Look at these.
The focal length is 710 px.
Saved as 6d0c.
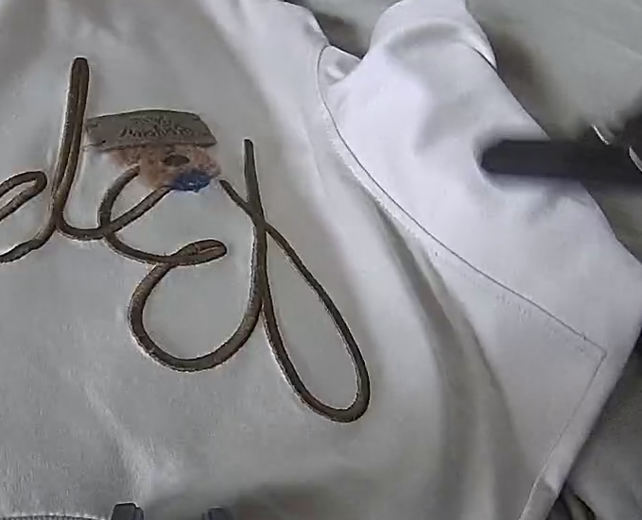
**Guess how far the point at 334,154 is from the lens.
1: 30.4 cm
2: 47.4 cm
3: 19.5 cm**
1

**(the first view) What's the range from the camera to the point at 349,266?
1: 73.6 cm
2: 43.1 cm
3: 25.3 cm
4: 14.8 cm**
3

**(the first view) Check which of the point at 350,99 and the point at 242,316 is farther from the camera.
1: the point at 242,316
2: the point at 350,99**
2

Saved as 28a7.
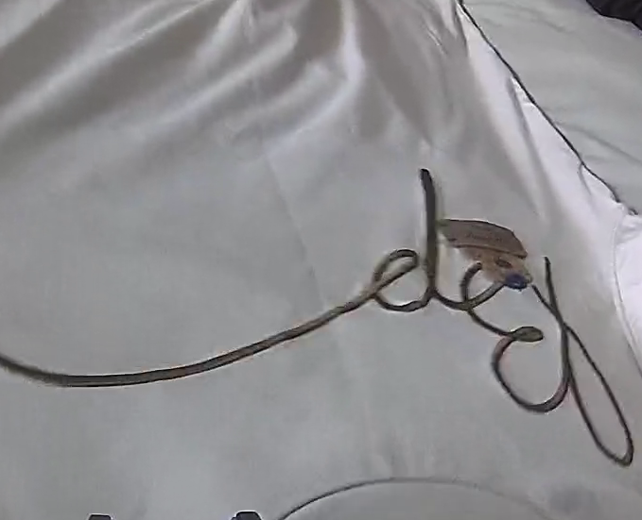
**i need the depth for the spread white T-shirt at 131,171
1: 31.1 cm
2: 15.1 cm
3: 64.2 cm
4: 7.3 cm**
1

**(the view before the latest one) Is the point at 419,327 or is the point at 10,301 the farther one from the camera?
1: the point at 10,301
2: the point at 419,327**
2

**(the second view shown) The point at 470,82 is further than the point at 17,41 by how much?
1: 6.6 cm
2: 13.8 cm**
2

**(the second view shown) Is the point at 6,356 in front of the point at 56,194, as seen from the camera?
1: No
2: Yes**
2

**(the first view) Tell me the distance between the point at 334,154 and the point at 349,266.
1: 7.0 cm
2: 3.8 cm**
1

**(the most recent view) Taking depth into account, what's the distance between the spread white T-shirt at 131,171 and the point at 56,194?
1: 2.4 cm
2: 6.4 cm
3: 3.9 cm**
3

